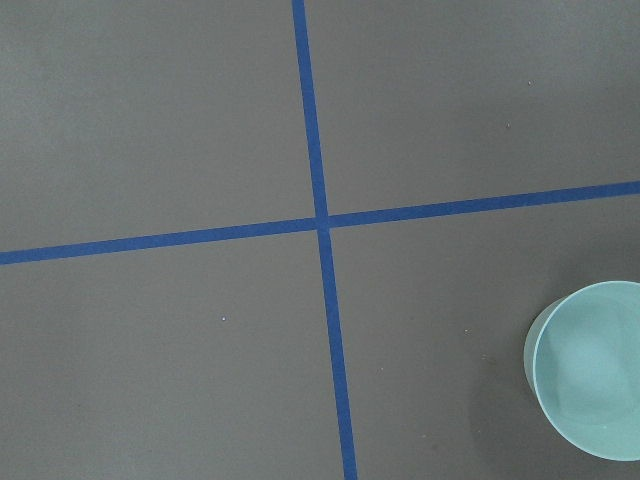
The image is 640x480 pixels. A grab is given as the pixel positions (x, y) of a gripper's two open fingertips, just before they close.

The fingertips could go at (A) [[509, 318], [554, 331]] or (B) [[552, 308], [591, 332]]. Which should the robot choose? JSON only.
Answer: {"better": "A", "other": "finger_hits_object"}

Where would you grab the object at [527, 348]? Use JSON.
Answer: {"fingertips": [[507, 325], [546, 340]]}

